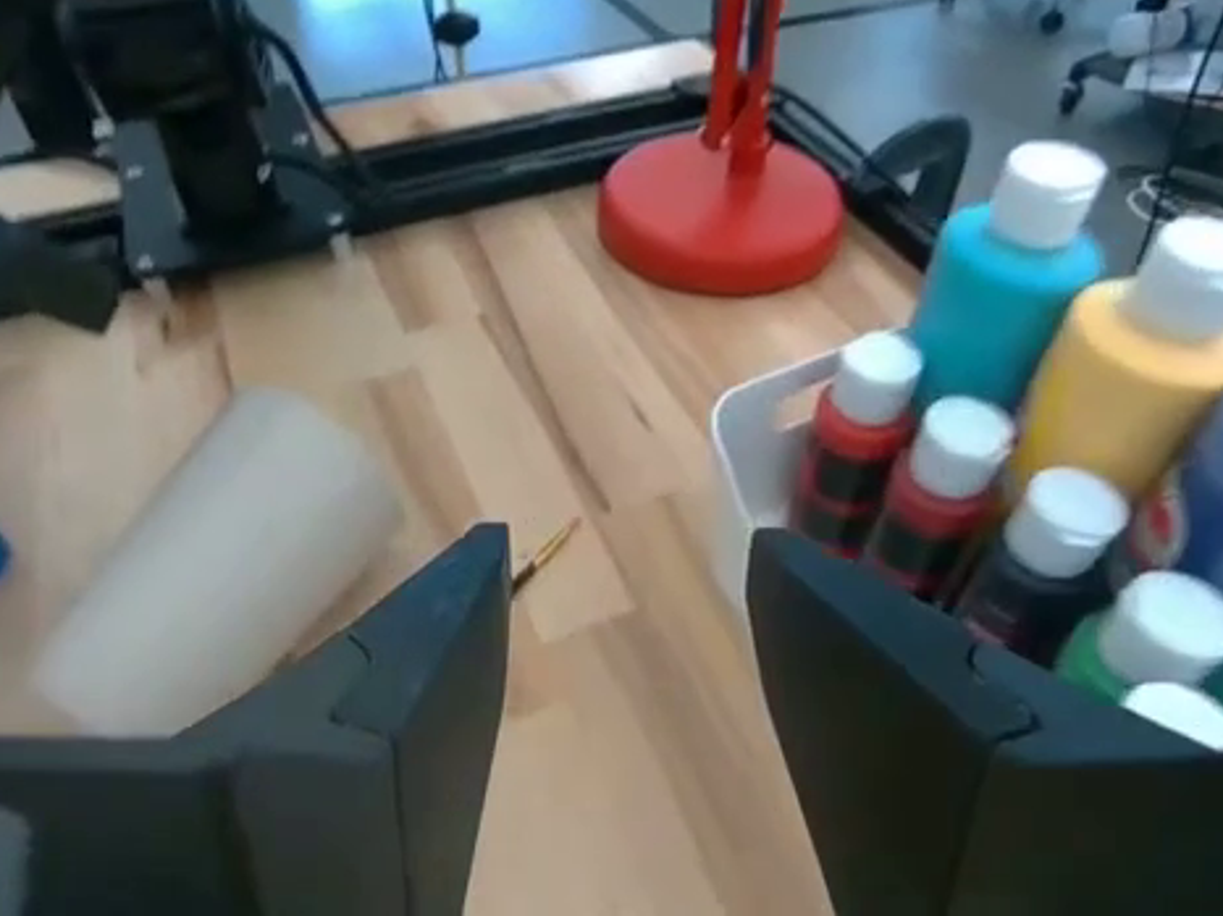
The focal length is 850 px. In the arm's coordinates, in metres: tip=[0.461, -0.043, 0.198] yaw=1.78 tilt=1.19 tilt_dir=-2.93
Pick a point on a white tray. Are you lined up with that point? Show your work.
White tray: at (759, 447)
Going straight down, the gripper lands: below the image
Error right in the image ≈ 0.063 m
Error up in the image ≈ 0.178 m
Image right, in the arm's axes = (cos(yaw), sin(yaw)) = (cos(1.78), sin(1.78)) = (-0.208, 0.978)
Image up, in the arm's axes = (-sin(yaw), cos(yaw)) = (-0.978, -0.208)
Move = error right * image right + error up * image up = 0.063 * (-0.208, 0.978) + 0.178 * (-0.978, -0.208) = (-0.187, 0.025) m
Target = tip + move = (0.461, -0.043) + (-0.187, 0.025) = (0.274, -0.018) m
Distance to move = sqrt((-0.187)^2 + 0.025^2) = 0.189 m
Lined up (within 0.02 m)? 0.189 >= 0.02, so no
